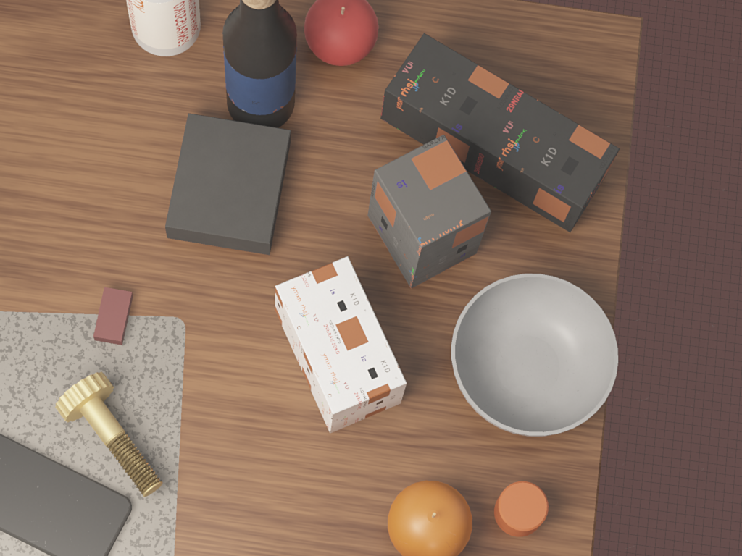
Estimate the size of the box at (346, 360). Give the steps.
Physical span ≈ 12.9 cm
Edge pixels: (307, 273), (371, 415)
Span in pixels = sqrt((371 - 307)^2 + (415 - 273)^2) = 156 px
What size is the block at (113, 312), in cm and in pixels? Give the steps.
Physical span ≈ 4.6 cm
Edge pixels: (107, 342), (118, 290)
Span in pixels = sqrt((118 - 107)^2 + (342 - 290)^2) = 53 px
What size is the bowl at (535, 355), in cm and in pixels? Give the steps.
Physical span ≈ 13.7 cm
Edge pixels: (451, 355), (617, 355)
Span in pixels = 617 - 451 = 166 px
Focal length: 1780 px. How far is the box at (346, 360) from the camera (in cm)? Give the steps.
Depth = focal length * physical span / span in pixels = 1780 * 12.9 / 156 = 147.2 cm
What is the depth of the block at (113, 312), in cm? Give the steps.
Depth = focal length * physical span / span in pixels = 1780 * 4.6 / 53 = 154.5 cm
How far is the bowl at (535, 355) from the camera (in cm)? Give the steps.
Depth = focal length * physical span / span in pixels = 1780 * 13.7 / 166 = 146.9 cm
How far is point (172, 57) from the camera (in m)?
1.58
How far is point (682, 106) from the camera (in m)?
2.35
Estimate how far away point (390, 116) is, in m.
1.55
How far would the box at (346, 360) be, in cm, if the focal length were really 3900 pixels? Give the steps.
Depth = focal length * physical span / span in pixels = 3900 * 12.9 / 156 = 322.5 cm
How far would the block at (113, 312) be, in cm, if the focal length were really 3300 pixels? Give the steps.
Depth = focal length * physical span / span in pixels = 3300 * 4.6 / 53 = 286.4 cm
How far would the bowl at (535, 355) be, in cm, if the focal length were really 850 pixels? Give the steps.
Depth = focal length * physical span / span in pixels = 850 * 13.7 / 166 = 70.2 cm
